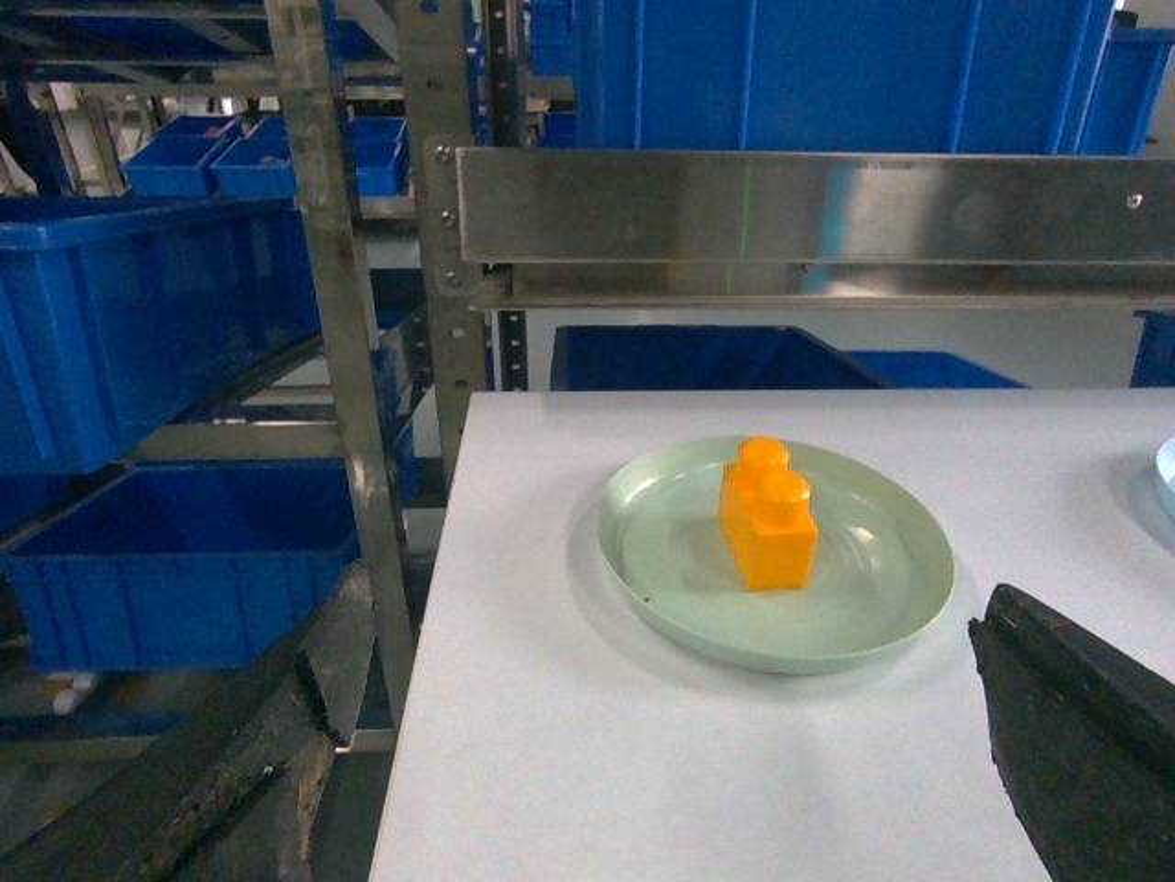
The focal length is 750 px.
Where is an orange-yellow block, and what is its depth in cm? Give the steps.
Position in the image: (764, 497)
Endpoints: (753, 437), (779, 589)
Span in the image = √((779 - 753)² + (589 - 437)²) = 154 px
True span ≈ 7.6 cm
Distance = focal length · true span / span in the image = 750 · 7.6 / 154 = 37.0 cm
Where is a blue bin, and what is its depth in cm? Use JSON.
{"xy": [136, 302], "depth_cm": 56.6}
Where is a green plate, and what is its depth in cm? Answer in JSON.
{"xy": [884, 570], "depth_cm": 37.9}
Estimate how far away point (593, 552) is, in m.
0.392
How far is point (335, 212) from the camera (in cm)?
56.2
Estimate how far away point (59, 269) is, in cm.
47.9
